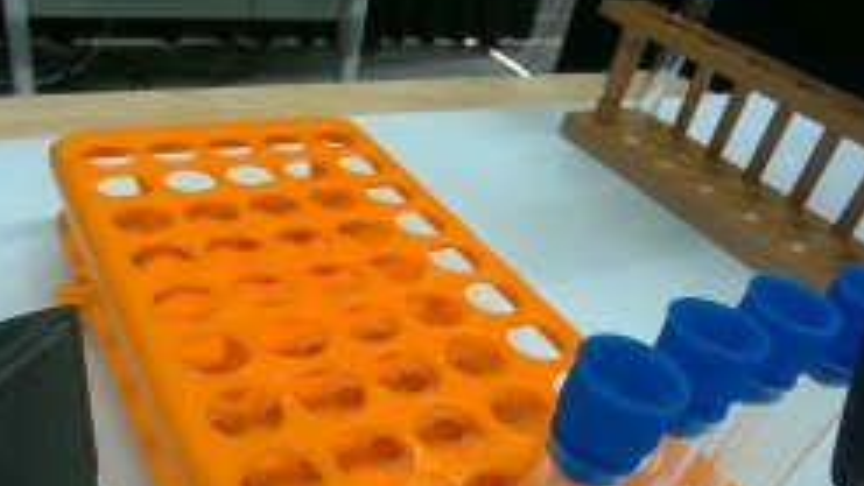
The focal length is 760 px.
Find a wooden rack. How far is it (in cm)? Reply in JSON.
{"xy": [785, 239], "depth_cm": 39.1}
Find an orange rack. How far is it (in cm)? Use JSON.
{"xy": [337, 351], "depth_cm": 20.4}
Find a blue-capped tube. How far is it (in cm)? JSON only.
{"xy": [624, 389], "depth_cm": 11.0}
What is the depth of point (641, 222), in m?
0.41
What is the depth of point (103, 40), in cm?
210.0
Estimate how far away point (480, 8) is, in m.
2.63
